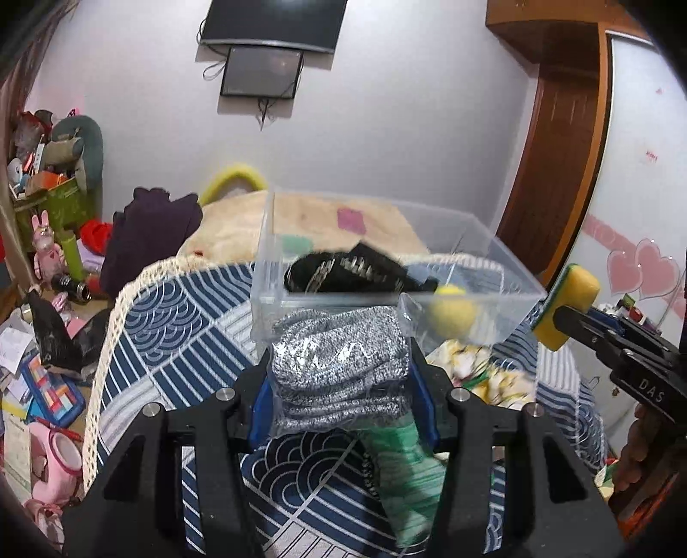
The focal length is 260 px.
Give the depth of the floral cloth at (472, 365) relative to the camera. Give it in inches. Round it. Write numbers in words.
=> Six inches
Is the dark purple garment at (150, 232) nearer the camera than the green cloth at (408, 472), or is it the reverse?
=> The green cloth
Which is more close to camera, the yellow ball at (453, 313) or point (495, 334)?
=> The yellow ball at (453, 313)
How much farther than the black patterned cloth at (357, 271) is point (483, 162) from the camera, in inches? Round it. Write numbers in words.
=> Sixty-three inches
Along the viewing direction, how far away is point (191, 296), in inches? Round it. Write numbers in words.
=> Nine inches
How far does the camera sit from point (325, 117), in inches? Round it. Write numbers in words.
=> Fifty-one inches
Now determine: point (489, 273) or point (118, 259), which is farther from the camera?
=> Point (118, 259)
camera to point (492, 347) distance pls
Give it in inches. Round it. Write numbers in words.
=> Nine inches
